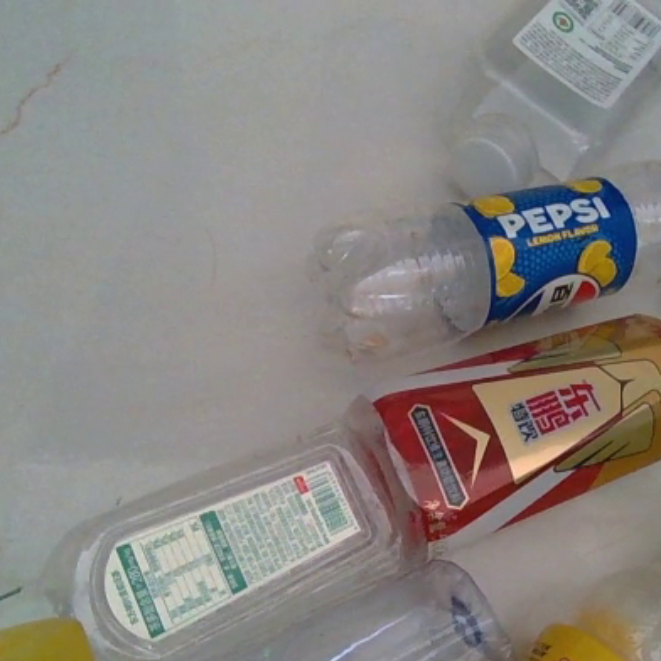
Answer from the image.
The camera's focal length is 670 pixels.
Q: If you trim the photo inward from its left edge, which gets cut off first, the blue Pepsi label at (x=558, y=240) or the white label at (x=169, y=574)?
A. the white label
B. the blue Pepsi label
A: A. the white label
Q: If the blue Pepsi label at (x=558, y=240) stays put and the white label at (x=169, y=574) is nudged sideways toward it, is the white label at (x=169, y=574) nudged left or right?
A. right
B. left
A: A. right
